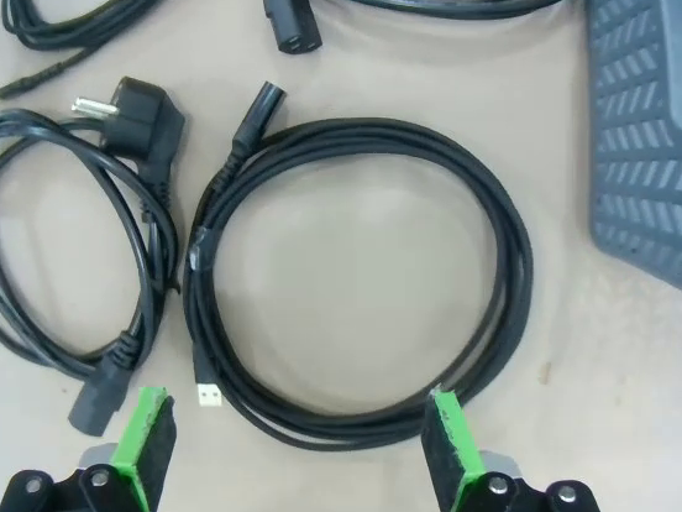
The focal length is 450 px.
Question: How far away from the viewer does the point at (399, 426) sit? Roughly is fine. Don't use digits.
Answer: twenty-two centimetres

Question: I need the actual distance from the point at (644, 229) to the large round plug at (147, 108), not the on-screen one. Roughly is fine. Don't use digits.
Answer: twenty-two centimetres

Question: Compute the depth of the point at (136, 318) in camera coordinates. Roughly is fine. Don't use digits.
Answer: twenty-one centimetres

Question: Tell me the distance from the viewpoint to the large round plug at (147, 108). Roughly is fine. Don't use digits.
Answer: eighteen centimetres

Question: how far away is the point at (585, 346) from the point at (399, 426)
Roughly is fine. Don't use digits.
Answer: eleven centimetres

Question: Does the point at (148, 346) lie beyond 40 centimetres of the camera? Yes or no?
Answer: no

